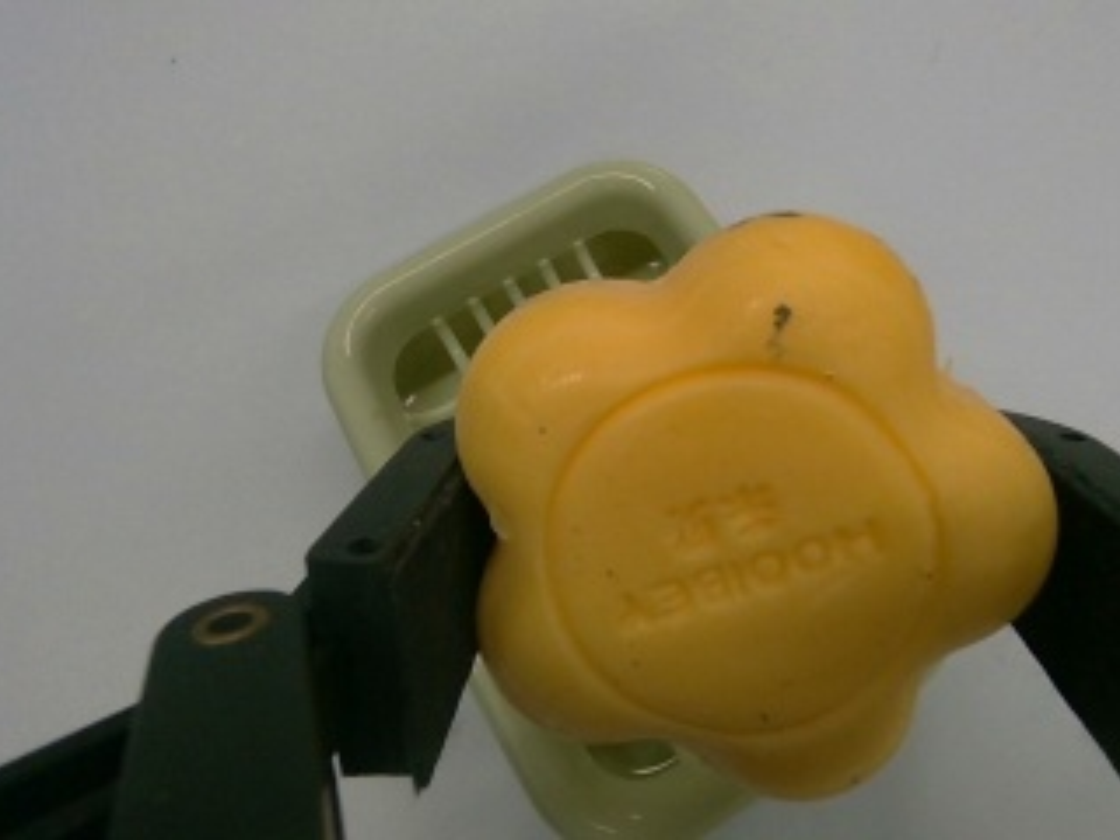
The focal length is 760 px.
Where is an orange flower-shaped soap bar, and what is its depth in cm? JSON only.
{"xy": [768, 498], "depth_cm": 6.8}
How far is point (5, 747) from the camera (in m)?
0.159
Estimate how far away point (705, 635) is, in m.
0.071
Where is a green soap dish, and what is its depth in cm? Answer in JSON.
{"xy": [614, 222], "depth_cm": 16.6}
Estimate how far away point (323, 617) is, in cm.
6.6
